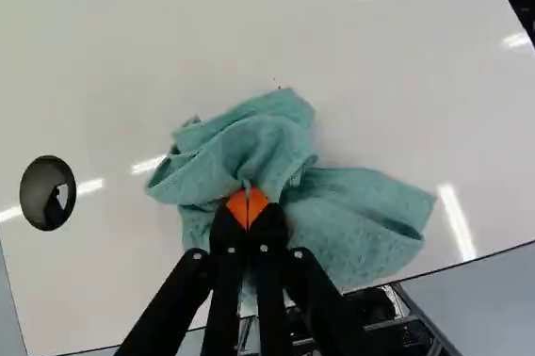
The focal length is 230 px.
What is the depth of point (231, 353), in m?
0.082
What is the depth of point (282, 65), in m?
0.212
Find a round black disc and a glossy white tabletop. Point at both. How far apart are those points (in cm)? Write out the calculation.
Round black disc: pixel (46, 193), depth ≈ 25.4 cm
Glossy white tabletop: pixel (125, 46), depth ≈ 24.6 cm
Offset across the image ≈ 18.9 cm
Depth offset = 25.4 - 24.6 = 0.8 cm
Total distance = √(offset across the image² + depth offset²) = √(18.9² + 0.8²) = 18.9 cm
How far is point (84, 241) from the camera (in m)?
0.242
